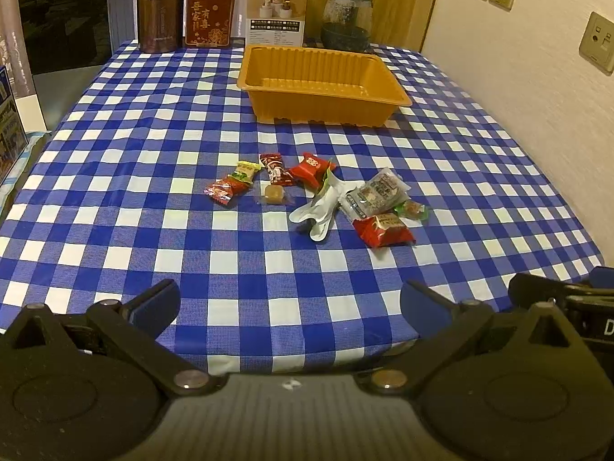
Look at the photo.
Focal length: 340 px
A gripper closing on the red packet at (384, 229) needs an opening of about 34 millimetres.
